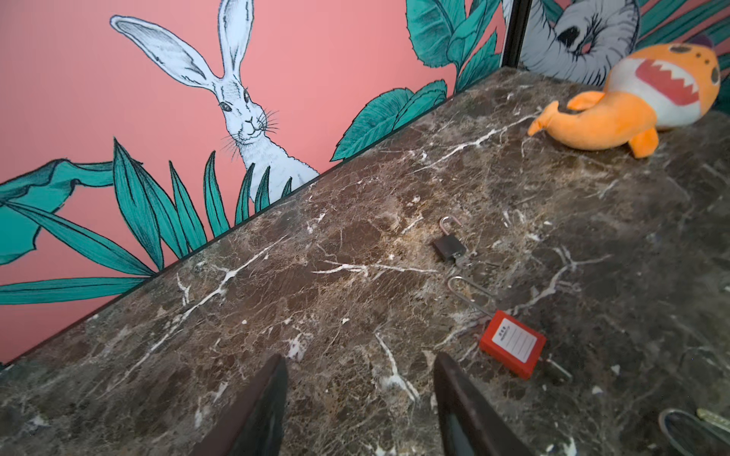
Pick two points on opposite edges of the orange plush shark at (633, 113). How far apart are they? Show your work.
Actual size ≈ 12.6 cm
Endpoints: (609, 72), (655, 148)
Apparent size = √((655 - 609)² + (148 - 72)²) = 89 px
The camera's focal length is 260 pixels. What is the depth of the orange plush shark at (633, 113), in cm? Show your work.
Distance from the camera = focal length × actual size / apparent size = 260 × 12.6 / 89 = 36.8 cm
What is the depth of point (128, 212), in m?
0.386
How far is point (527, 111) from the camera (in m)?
0.501
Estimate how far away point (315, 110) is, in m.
0.472
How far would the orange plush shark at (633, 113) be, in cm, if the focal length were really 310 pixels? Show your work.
Distance from the camera = focal length × actual size / apparent size = 310 × 12.6 / 89 = 43.9 cm
